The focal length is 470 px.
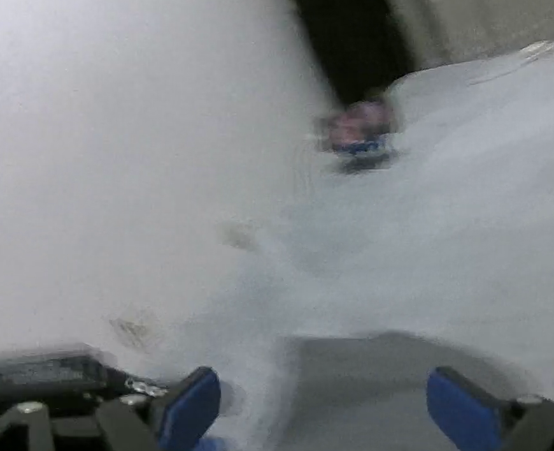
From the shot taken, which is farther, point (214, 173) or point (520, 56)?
point (214, 173)

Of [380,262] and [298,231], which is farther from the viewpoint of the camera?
[298,231]

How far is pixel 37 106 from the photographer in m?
1.115

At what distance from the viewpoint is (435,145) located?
79.6cm

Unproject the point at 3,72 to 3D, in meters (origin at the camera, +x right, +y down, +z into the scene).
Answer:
(-0.727, -0.411, 1.043)

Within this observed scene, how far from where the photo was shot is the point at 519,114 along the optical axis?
29.00 inches

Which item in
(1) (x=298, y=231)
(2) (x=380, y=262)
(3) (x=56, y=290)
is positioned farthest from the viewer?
(3) (x=56, y=290)

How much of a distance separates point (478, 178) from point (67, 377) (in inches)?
21.67

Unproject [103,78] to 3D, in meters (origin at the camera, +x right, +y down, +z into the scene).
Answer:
(-0.528, -0.444, 1.306)

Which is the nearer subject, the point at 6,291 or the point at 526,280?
the point at 526,280

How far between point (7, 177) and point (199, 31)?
0.975 m

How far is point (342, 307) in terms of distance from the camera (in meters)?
0.461

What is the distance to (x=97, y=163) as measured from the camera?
48.68 inches

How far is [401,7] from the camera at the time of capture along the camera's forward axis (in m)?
2.200

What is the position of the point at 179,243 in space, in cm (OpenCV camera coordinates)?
(-29.6, 5.3, 139.9)

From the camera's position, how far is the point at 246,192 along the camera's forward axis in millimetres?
1690

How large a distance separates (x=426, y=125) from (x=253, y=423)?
0.766 metres

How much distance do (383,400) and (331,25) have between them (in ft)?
6.787

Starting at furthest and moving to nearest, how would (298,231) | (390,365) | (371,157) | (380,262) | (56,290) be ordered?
(56,290) → (371,157) → (298,231) → (380,262) → (390,365)

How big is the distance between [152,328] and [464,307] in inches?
40.70

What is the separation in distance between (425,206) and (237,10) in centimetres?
166.0

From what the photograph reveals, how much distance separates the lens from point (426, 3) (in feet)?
6.968

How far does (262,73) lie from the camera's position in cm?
195.1
